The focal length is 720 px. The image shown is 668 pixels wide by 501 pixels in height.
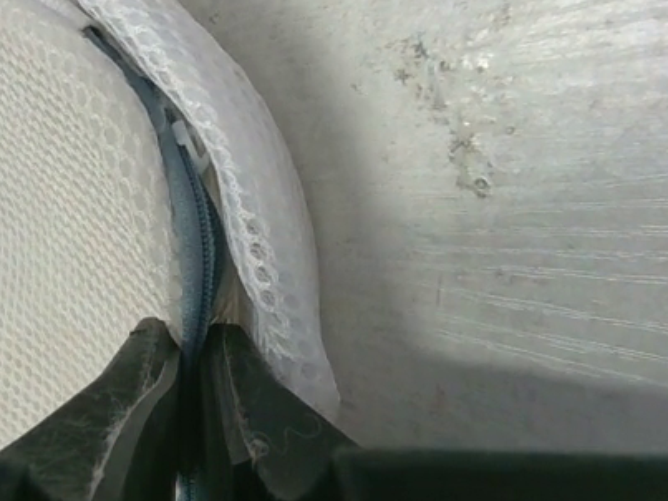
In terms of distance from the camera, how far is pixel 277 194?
0.428ft

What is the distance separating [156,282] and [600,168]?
0.084 m

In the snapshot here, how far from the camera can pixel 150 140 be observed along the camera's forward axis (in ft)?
0.461

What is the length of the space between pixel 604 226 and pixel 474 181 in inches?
0.82

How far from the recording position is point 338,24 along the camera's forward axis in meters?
0.134

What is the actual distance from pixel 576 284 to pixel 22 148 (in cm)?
12.6

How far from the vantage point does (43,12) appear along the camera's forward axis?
15.4 cm

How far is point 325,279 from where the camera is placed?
145mm

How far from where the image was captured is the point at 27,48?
0.156m

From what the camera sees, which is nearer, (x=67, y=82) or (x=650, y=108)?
(x=650, y=108)

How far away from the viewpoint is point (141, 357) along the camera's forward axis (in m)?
0.114

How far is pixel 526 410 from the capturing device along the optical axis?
0.396 ft

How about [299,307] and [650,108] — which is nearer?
[650,108]

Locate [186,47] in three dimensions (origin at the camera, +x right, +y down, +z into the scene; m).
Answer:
(-0.027, -0.038, 0.131)

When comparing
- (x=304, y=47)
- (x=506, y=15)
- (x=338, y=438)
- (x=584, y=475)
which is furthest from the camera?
(x=304, y=47)

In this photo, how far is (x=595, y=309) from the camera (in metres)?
0.111

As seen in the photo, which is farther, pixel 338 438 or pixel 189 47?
pixel 189 47

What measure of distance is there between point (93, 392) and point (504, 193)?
69 mm

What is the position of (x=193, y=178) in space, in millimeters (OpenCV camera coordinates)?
(-27, -14, 135)

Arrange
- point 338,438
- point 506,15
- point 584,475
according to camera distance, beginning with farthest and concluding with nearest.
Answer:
1. point 506,15
2. point 338,438
3. point 584,475

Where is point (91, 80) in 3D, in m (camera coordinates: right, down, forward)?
(-0.051, -0.036, 0.147)

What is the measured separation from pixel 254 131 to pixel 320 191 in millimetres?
19

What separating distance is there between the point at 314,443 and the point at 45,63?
0.113m
